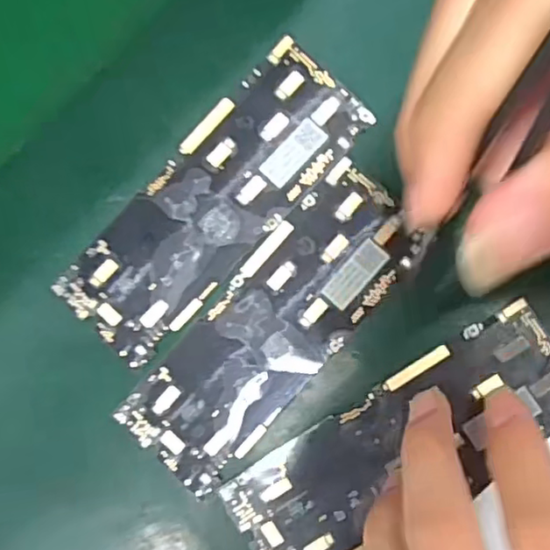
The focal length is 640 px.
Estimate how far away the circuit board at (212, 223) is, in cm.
23.1
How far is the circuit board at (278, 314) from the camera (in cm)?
22.9
